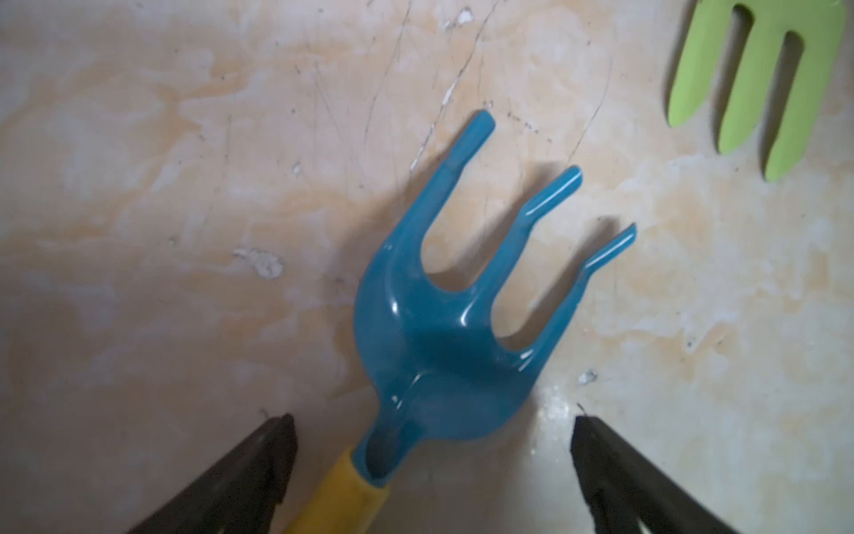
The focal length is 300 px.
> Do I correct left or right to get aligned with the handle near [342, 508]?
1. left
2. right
1
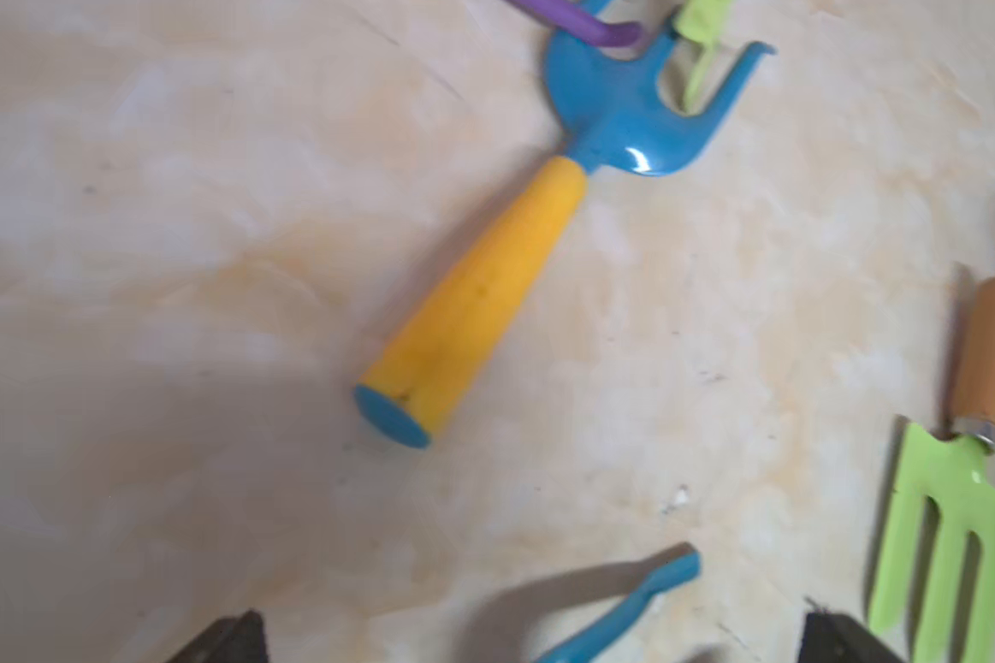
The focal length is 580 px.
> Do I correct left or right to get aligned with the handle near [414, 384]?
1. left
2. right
1
